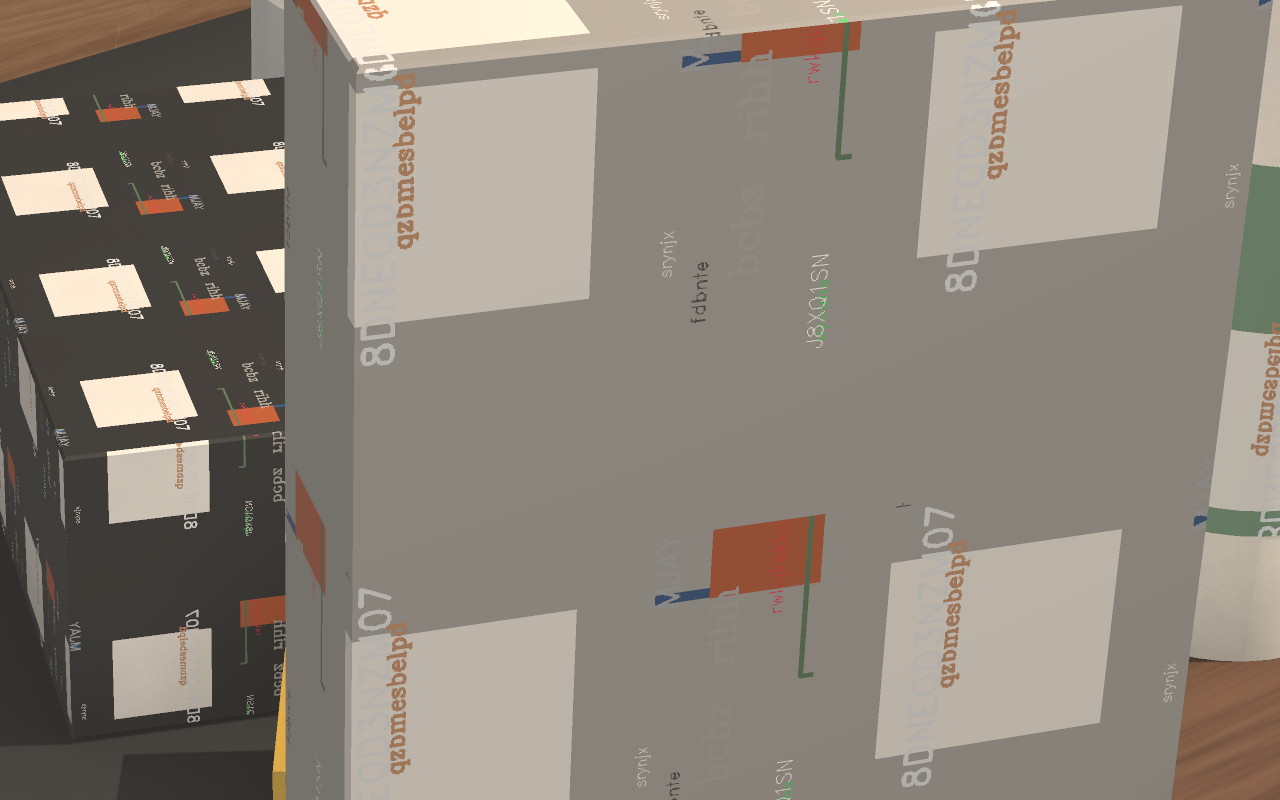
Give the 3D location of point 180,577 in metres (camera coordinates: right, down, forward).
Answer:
(-0.117, 0.045, 1.060)

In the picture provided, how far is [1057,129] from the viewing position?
84.0 cm

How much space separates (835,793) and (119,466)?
0.23 m

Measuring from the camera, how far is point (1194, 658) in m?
1.13

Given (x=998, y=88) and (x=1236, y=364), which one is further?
(x=1236, y=364)

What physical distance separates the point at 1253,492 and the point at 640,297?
0.32 meters

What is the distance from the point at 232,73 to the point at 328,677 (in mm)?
587

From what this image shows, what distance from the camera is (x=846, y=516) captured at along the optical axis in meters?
0.87

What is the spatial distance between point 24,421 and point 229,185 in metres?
0.11

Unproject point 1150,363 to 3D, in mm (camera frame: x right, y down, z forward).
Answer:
(108, -8, 877)

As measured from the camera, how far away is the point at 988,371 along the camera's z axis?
864 mm

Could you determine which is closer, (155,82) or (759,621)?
(759,621)

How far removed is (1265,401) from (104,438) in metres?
0.30

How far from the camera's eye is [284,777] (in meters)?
0.98

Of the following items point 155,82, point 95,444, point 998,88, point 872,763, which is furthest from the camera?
point 155,82

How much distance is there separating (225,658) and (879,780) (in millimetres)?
232

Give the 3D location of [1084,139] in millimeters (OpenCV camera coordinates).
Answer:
(90, -53, 843)

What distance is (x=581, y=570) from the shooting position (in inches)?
33.68

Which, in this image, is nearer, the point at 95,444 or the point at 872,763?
the point at 872,763

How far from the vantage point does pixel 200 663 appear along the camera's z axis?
1075mm

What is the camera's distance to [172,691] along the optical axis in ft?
3.53

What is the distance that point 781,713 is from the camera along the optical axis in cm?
89.1

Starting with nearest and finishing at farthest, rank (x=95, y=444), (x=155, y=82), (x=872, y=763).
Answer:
(x=872, y=763), (x=95, y=444), (x=155, y=82)
